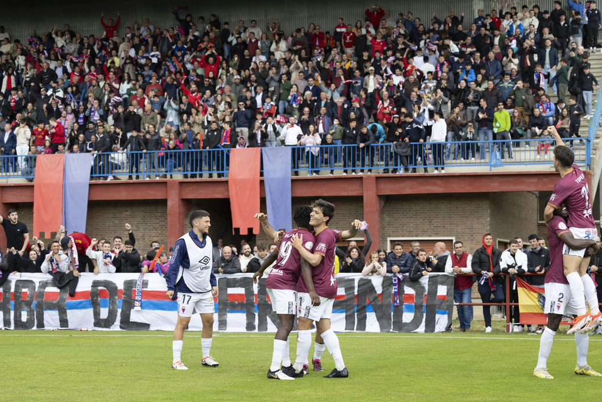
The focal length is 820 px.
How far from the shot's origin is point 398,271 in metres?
17.2

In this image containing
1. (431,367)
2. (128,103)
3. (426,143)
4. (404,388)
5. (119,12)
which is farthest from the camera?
(119,12)

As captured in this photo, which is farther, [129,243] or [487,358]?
[129,243]

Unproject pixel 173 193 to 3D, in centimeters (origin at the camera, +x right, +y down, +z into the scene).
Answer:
(-395, -24, 2531)

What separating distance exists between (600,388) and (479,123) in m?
15.3

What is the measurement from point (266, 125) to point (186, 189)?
316cm

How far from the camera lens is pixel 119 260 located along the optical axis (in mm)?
19204

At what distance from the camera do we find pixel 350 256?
60.2 ft

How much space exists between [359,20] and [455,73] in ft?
27.6

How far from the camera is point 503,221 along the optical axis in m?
25.4

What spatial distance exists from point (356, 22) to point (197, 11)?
28.2 feet

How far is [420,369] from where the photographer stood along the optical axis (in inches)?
389

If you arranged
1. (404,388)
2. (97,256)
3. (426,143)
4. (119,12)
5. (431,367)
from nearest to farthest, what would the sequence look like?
1. (404,388)
2. (431,367)
3. (97,256)
4. (426,143)
5. (119,12)

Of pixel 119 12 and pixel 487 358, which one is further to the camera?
pixel 119 12

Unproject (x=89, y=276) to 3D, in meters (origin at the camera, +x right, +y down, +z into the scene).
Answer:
(-4.69, 1.67, 18.20)

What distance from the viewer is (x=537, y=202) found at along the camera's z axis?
29000 mm

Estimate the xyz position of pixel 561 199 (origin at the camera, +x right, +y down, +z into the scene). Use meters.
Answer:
(2.78, -0.01, 8.66)

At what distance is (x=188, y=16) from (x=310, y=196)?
11.0 meters

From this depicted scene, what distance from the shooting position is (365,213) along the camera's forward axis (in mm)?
23761

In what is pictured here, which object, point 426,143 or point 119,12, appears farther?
point 119,12

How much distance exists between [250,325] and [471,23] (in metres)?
19.1

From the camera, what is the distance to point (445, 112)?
23833mm

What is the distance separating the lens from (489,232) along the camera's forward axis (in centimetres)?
2374
